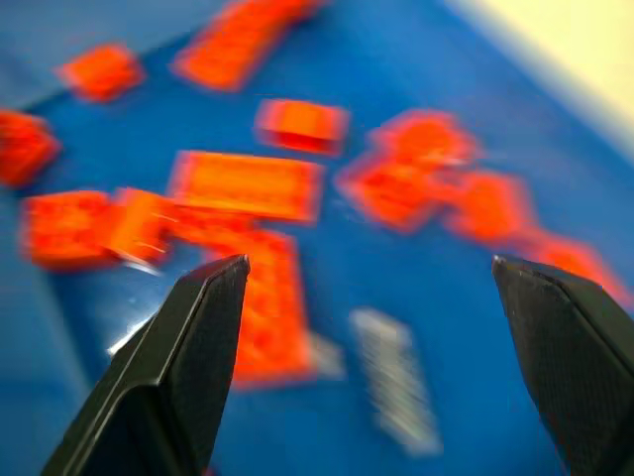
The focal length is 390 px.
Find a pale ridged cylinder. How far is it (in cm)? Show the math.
Location: (395, 392)
Opposite edges: (369, 389), (422, 375)
Apparent size = √((422 - 369)² + (389 - 375)²) = 55 px
True size ≈ 2.1 cm
Distance from the camera = focal length × true size / apparent size = 390 × 2.1 / 55 = 14.9 cm
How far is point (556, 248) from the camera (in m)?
0.172
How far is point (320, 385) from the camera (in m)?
0.148
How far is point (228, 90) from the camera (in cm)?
21.4
